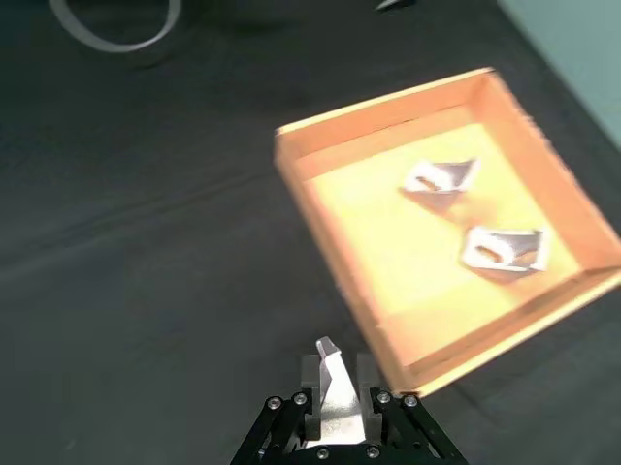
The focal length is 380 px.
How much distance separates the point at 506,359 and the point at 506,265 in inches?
2.71

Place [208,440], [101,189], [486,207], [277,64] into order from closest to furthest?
1. [208,440]
2. [101,189]
3. [486,207]
4. [277,64]

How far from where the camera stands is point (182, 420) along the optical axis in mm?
231

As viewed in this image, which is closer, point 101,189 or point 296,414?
point 296,414

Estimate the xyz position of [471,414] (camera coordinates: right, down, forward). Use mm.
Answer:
(109, 123, 257)

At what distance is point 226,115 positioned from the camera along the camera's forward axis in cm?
31.8

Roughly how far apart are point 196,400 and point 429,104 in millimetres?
296

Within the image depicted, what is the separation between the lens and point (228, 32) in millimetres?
353

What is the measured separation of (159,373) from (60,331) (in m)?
0.068

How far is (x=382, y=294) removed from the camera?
0.279m

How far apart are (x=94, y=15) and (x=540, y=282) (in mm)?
443

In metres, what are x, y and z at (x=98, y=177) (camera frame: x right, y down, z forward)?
(-0.156, -0.041, 0.280)

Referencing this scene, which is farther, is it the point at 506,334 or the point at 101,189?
the point at 101,189

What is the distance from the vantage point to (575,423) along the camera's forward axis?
0.875 ft

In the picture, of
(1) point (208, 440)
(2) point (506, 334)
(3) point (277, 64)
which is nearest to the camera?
(1) point (208, 440)

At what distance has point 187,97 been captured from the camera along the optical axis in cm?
31.9

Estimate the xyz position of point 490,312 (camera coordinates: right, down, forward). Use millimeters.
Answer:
(136, 60, 287)

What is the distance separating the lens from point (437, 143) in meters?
0.340

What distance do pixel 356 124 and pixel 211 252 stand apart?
15.3cm

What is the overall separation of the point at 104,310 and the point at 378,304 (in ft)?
0.610

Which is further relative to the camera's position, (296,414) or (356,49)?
(356,49)

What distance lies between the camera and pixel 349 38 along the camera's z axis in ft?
1.226

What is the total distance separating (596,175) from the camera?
1.165 feet
